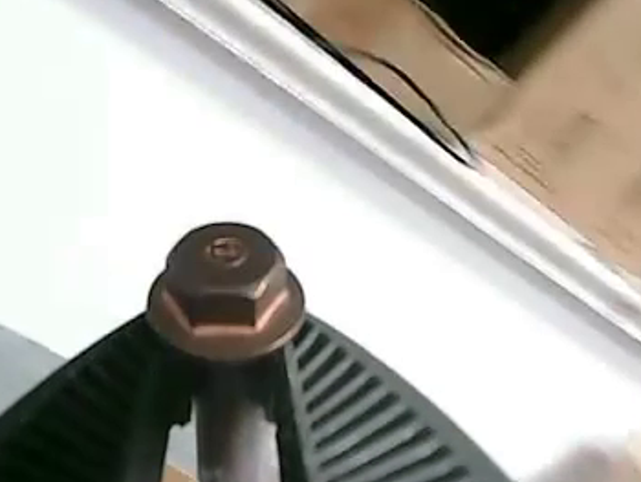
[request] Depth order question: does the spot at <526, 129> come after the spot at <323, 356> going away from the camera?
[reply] Yes.
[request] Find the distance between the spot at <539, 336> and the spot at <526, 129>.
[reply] 6.2 inches.
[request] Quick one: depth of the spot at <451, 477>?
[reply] 3.5 inches.
